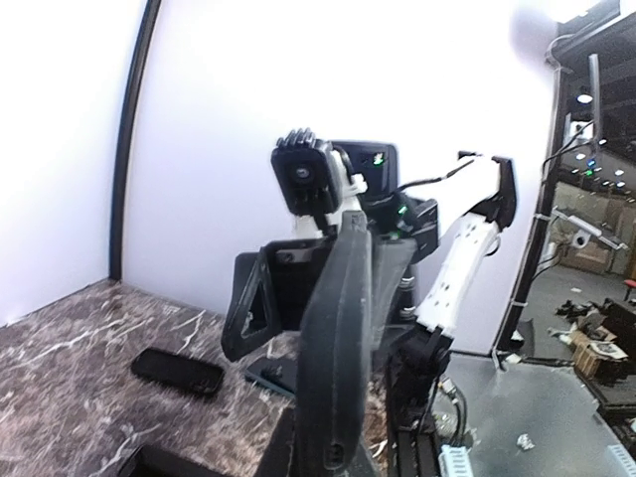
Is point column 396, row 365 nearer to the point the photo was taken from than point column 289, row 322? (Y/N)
N
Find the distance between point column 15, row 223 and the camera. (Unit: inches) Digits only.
19.4
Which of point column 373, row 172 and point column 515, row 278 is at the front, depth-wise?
point column 373, row 172
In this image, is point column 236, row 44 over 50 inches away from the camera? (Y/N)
N
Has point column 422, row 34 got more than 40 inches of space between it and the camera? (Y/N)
N
